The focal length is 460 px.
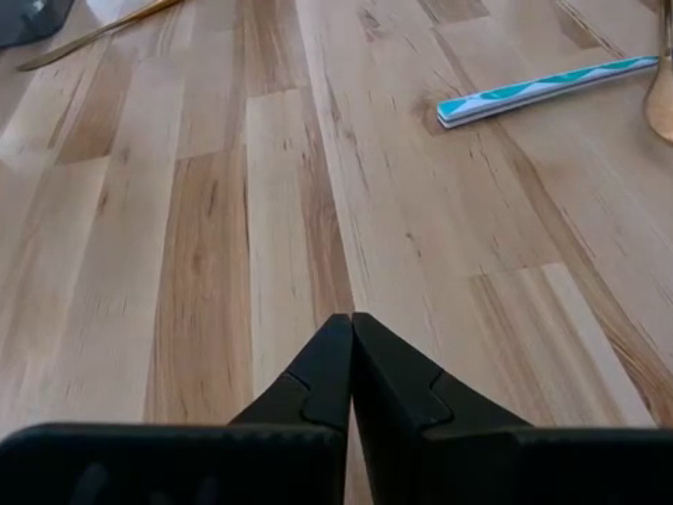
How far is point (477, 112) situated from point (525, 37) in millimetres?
90

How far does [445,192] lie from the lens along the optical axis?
0.706 feet

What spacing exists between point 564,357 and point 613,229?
6.5cm

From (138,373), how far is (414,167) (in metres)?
0.16

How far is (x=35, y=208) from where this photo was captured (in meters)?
0.25

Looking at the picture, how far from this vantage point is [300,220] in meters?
0.22

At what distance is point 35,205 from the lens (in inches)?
9.84

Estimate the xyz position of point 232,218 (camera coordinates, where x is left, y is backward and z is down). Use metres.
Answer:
(0.052, -0.223, -0.017)

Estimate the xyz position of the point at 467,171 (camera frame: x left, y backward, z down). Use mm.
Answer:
(-63, -222, -39)

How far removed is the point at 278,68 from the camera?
0.31 meters

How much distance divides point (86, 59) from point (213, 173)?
8.09 inches

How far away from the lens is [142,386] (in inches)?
6.78

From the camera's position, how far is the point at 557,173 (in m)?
0.21

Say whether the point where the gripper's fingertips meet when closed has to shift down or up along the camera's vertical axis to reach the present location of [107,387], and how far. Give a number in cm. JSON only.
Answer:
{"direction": "down", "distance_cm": 3.3}

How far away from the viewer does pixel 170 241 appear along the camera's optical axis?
21.8 cm

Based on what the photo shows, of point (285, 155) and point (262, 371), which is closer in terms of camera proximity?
point (262, 371)

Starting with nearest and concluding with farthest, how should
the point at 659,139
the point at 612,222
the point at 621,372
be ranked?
the point at 621,372 < the point at 612,222 < the point at 659,139

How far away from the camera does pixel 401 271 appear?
0.627ft

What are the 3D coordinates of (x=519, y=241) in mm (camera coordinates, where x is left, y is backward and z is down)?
(-76, -193, -4)

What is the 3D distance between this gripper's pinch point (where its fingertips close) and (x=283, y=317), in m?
0.08

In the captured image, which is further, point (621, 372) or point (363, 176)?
point (363, 176)

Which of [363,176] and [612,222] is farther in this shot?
[363,176]

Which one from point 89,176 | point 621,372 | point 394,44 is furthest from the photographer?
point 394,44

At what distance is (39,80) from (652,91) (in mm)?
411

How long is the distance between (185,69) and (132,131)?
7.1 centimetres

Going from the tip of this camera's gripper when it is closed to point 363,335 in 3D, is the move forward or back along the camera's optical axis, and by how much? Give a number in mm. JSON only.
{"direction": "back", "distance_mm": 19}

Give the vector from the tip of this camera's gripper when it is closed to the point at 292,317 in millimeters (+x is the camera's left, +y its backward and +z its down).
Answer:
(23, -74, 6)
